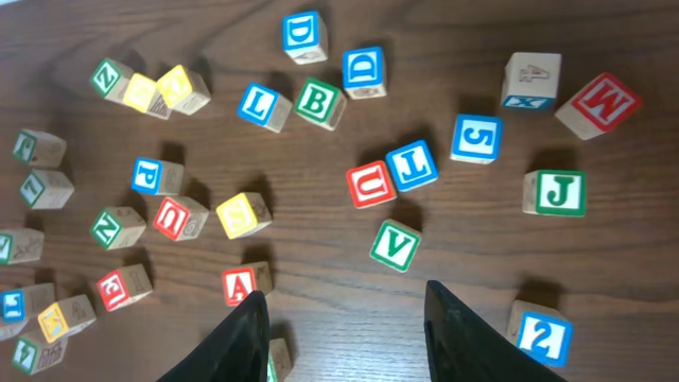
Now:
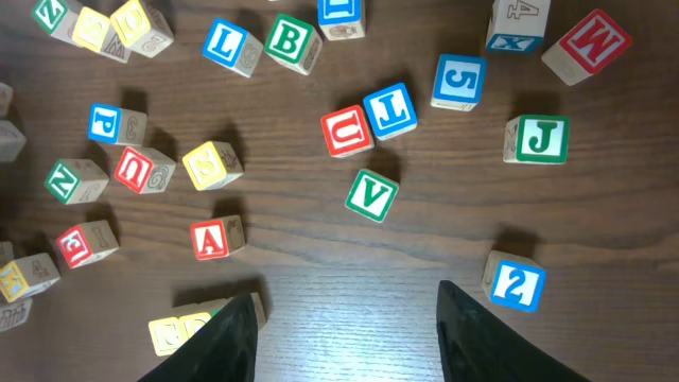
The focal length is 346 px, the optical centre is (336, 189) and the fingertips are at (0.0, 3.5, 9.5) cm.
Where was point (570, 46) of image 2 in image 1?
[581, 106]
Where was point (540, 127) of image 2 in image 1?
[557, 182]
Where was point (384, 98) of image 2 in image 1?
[406, 154]
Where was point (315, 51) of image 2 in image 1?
[340, 109]
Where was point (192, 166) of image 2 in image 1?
[225, 215]
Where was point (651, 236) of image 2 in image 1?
out of view
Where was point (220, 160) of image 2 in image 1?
[251, 211]
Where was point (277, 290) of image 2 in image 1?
[303, 335]
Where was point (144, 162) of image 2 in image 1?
[181, 211]
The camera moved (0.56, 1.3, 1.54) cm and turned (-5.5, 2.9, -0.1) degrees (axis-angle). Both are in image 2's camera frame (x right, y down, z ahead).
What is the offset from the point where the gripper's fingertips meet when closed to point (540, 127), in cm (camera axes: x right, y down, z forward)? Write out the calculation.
Same point in image 1: (557, 182)
Lens distortion: small
Without the rotation = (557, 182) rotated by (5.5, -2.9, 0.1) degrees = (534, 150)
Parallax in y = 150 - 127 = 23 px
Pixels from centre = 150 - 189 = -39 px
Depth = (focal length * move down - pixels from centre * move ahead) / parallax = (346 * 1.3 - (-39) * 1.54) / 23 = (449.8 - (-60.06)) / 23 = 509.86 / 23 = 22.2 cm
Right of the camera: about 13.3 cm
Down from the camera: about -4.0 cm
Offset = (right, down, depth) - fingertips = (13.3, -4.0, 22.2) - (0.0, 3.5, 9.5) = (13.3, -7.5, 12.7) cm
Would closing now pinch that exact spot? no
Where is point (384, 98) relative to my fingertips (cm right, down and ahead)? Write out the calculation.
Same point in image 1: (406, 154)
Lens distortion: small
Without the rotation = (406, 154) rotated by (5.5, -2.9, 0.1) degrees = (389, 121)
Parallax in y = 121 - 98 = 23 px
Pixels from centre = 121 - 189 = -68 px
Depth = (focal length * move down - pixels from centre * move ahead) / parallax = (346 * 1.3 - (-68) * 1.54) / 23 = (449.8 - (-104.72)) / 23 = 554.52 / 23 = 24.1 cm
Right of the camera = (x - centre x) * depth / focal length = (384 - 336) * 24.1 / 346 = 3.3 cm
Down from the camera = (y - centre y) * depth / focal length = (98 - 189) * 24.1 / 346 = -6.3 cm
Offset = (right, down, depth) - fingertips = (3.3, -6.3, 24.1) - (0.0, 3.5, 9.5) = (3.3, -9.8, 14.6) cm
Would closing now pinch that exact spot? no
